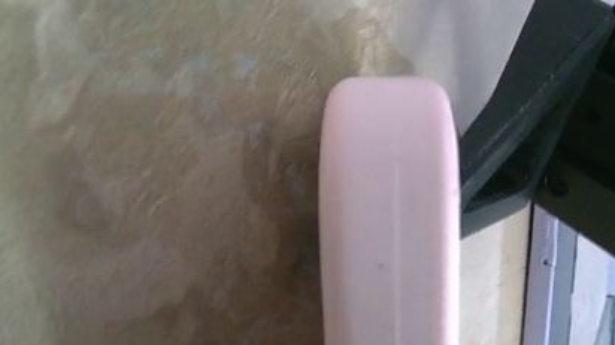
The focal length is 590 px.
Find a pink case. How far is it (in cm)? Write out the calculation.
Position in the image: (388, 197)
Endpoints: (326, 337), (457, 337)
Size in pixels = 457 - 326 = 131 px
Real size: about 1.1 cm
Depth = focal length * real size / size in pixels = 590 * 1.1 / 131 = 5.0 cm
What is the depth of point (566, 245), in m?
0.30
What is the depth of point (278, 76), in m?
0.10
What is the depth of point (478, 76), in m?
0.20
